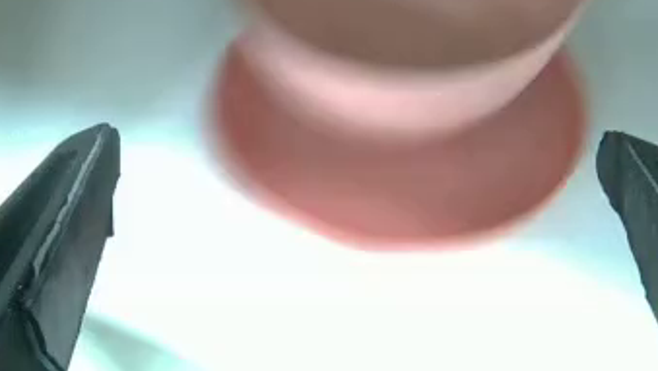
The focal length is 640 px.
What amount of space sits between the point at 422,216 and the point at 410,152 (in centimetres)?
3.4

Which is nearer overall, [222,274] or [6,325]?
[6,325]

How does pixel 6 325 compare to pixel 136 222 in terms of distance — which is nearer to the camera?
pixel 6 325

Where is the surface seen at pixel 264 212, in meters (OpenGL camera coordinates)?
(-0.028, -0.012, -0.278)

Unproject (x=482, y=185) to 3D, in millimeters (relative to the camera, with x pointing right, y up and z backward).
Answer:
(64, 0, -266)

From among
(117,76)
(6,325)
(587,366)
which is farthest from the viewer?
(117,76)

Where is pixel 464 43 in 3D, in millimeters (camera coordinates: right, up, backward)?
(65, 68, -300)

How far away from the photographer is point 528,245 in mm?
261

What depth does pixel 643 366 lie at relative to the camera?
0.233m

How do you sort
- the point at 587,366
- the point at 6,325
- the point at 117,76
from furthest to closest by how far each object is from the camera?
the point at 117,76
the point at 587,366
the point at 6,325

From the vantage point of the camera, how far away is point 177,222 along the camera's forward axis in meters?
0.278

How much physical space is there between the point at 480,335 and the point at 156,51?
0.218 metres

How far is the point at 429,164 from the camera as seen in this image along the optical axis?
27.5 cm

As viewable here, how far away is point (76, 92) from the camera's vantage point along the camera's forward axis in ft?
1.058

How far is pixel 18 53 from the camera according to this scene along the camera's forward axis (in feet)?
1.101

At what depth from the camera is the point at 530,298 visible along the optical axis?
249 mm

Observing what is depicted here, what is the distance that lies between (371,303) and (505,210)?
2.60 inches

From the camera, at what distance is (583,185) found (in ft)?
0.904

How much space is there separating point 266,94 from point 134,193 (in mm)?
77

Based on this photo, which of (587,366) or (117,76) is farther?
(117,76)

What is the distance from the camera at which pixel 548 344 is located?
0.239 meters

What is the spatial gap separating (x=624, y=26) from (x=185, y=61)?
0.230 metres

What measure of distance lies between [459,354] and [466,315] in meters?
0.016
